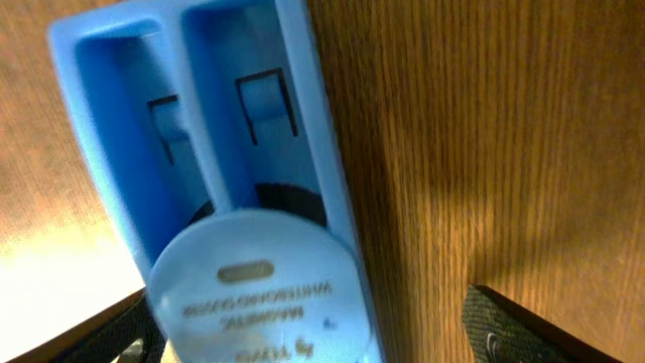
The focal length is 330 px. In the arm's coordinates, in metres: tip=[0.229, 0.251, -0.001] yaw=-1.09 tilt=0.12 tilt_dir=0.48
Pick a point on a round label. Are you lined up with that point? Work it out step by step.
Round label: pixel (254, 287)
Spot straight below the gripper: (318, 300)
Offset right in the image ≈ -0.015 m
Offset up in the image ≈ 0.017 m
Image right, in the arm's axes = (cos(yaw), sin(yaw)) = (cos(-1.09), sin(-1.09)) = (0.462, -0.887)
Image up, in the arm's axes = (-sin(yaw), cos(yaw)) = (0.887, 0.462)
Move = offset right · image right + offset up · image up = -0.015 · (0.462, -0.887) + 0.017 · (0.887, 0.462) = (0.008, 0.021) m
Goal = tip + move = (0.229, 0.251) + (0.008, 0.021) = (0.237, 0.272) m
Distance to move = √(0.008² + 0.021²) = 0.022 m
Lined up (within 0.02 m)? 0.022 ≥ 0.02, so no
